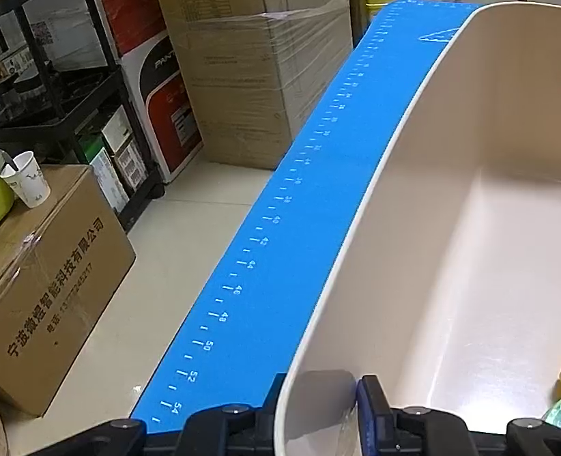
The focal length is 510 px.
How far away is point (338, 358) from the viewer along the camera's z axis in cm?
13.0

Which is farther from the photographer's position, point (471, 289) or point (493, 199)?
point (493, 199)

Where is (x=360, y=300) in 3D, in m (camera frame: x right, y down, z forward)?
(0.022, 0.020, 0.141)

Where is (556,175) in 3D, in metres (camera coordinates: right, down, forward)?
(0.180, -0.037, 0.299)

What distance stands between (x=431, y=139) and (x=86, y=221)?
781mm

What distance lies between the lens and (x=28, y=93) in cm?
89.6

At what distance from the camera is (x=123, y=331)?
875mm

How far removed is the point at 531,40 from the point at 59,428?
84.5cm

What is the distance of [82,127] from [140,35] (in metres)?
0.221

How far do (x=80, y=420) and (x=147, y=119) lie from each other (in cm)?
62.5

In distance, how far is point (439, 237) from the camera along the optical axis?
0.240 metres

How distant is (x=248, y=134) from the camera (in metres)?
1.088

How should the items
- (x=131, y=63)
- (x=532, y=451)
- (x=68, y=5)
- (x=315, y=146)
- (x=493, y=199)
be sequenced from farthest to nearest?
1. (x=131, y=63)
2. (x=68, y=5)
3. (x=315, y=146)
4. (x=493, y=199)
5. (x=532, y=451)

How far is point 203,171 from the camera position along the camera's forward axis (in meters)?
1.174

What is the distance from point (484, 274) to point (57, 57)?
3.318ft

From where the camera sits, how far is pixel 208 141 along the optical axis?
3.789 feet

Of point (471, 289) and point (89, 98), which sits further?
point (89, 98)

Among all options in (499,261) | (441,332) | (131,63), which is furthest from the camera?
(131,63)

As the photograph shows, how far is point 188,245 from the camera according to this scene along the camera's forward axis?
1.002 metres

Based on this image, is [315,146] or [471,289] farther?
[315,146]

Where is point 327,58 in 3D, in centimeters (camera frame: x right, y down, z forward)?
(9.7, -36.8, 105.7)

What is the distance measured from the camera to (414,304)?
20.9 cm

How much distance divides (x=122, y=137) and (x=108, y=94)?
0.350 ft
